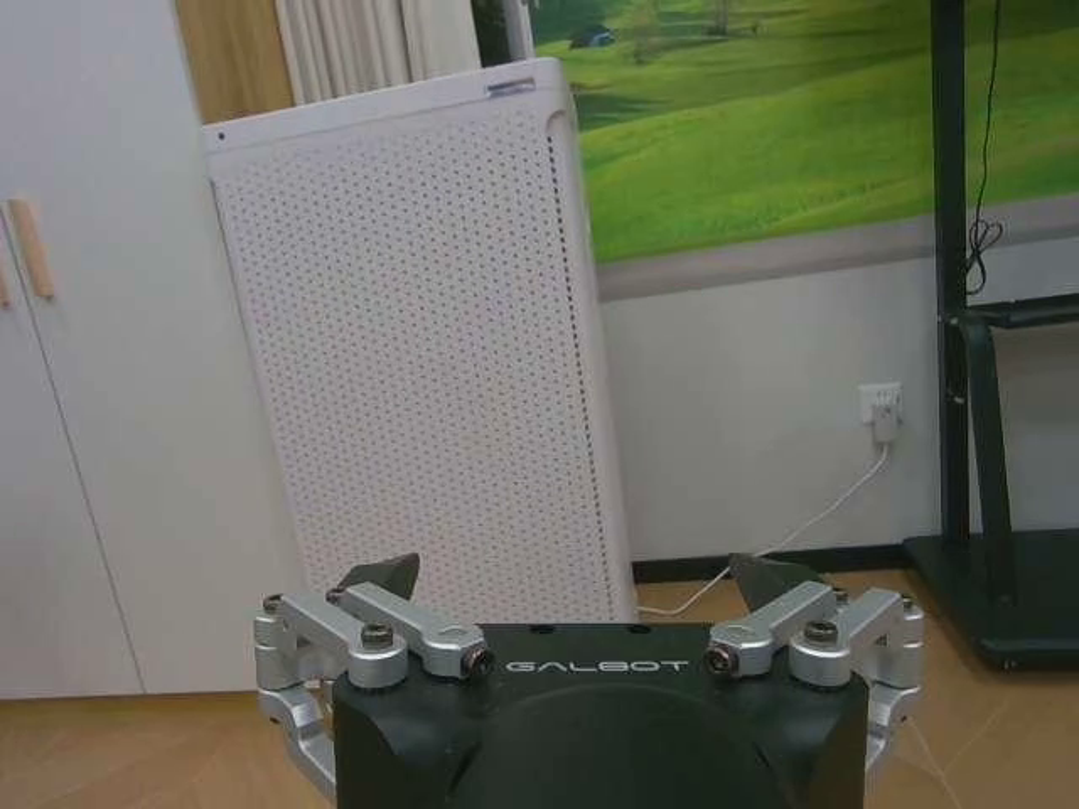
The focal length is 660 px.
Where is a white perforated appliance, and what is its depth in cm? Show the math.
Position in the image: (424, 354)
Edge pixels: (259, 391), (601, 337)
Apparent size = sqrt((601 - 259)^2 + (391 - 337)^2) = 346 px
True size ≈ 54.7 cm
Distance = focal length * true size / apparent size = 660 * 54.7 / 346 = 104.3 cm
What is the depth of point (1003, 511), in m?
1.147
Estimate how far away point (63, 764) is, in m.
1.218
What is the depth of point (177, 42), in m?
0.990
